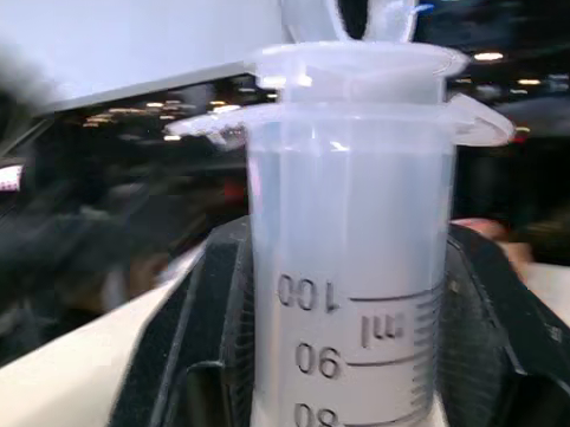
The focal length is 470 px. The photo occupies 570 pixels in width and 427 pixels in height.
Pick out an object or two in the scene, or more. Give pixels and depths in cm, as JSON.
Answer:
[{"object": "syringe barrel", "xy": [354, 319], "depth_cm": 7.0}]

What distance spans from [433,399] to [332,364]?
0.02 meters

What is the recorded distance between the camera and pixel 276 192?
7.2cm

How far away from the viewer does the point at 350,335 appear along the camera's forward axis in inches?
2.76

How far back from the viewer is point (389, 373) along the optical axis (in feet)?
0.23

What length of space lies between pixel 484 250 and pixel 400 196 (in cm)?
1.7

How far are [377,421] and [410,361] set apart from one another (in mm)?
11

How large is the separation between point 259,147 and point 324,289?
0.02 m

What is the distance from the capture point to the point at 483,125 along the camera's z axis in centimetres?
7.7

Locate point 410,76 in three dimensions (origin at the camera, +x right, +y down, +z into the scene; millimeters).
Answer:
(19, -20, 70)

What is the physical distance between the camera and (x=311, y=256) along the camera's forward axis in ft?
0.23

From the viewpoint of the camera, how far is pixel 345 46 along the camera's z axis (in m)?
0.07

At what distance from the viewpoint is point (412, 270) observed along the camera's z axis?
7.1cm

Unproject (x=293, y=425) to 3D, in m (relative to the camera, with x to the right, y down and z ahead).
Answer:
(0.001, 0.034, 0.075)

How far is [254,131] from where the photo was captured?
0.238 feet
